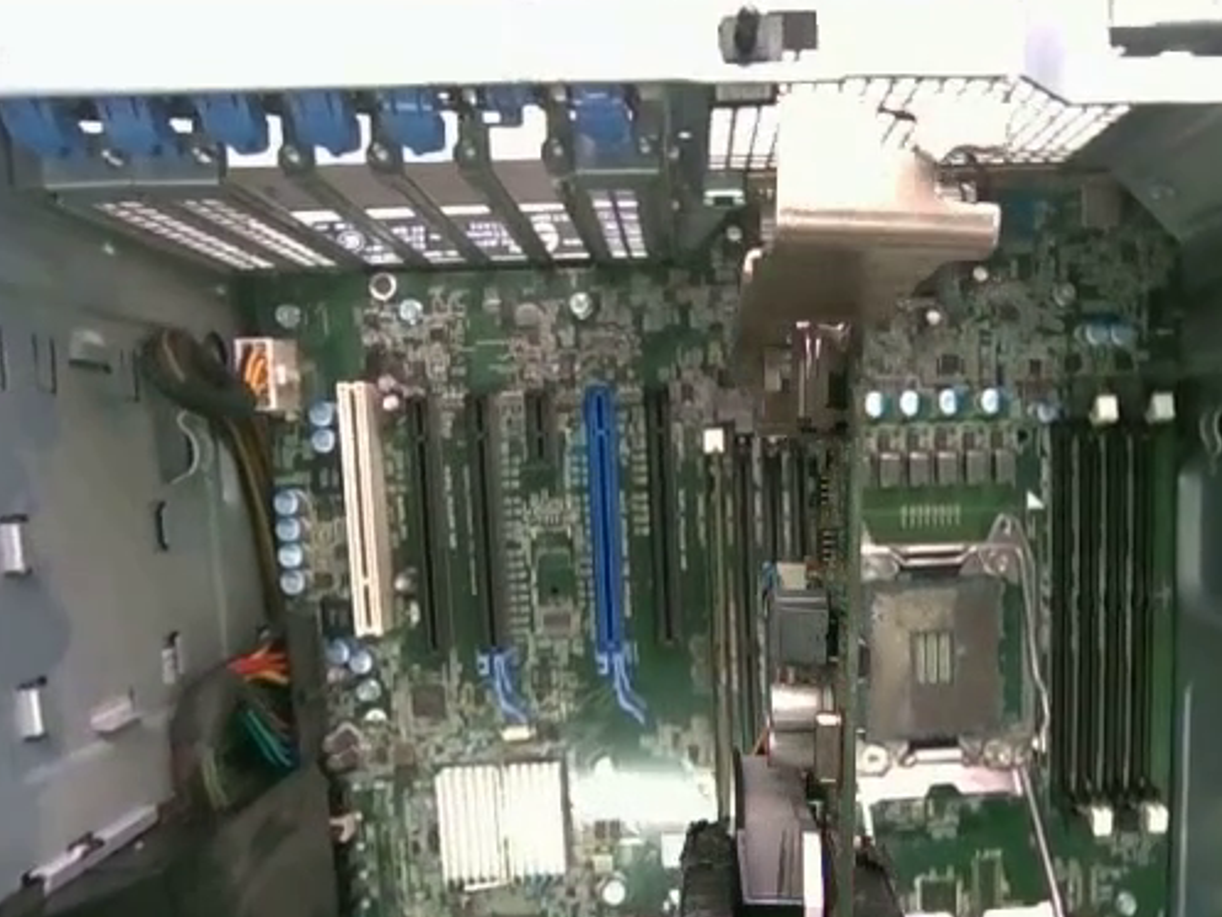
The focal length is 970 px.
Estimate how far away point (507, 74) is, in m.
0.18
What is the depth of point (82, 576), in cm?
24.4
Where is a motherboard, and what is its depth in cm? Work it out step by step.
Location: (544, 519)
Edges: (290, 611), (1159, 565)
Size in pixels = √((1159 − 290)² + (611 − 565)²) = 870 px
Physical size ≈ 31.2 cm
Depth = focal length × physical size ÷ size in pixels = 970 × 31.2 ÷ 870 = 34.8 cm
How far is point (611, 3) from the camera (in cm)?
18.4
